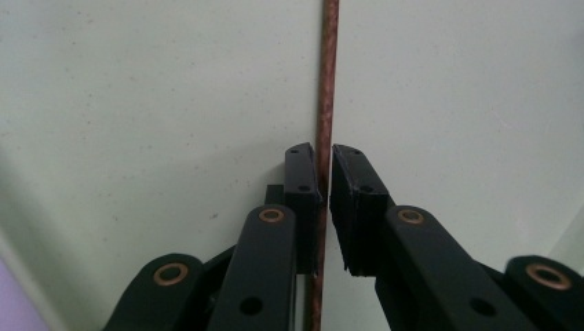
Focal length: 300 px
Which one's further back, pixel (79, 276) or pixel (435, 192)? Reply in plain English. Answer: Pixel (435, 192) is further away.
From this vantage point, how far off is pixel (365, 178) (cm)? A rough figure will do. Reply in plain English. Answer: 8 centimeters, roughly.
Tell me the distance from the camera to pixel (40, 101). (in cm) A rough figure will do. Reply in plain English. Answer: I'd estimate 8 centimeters.
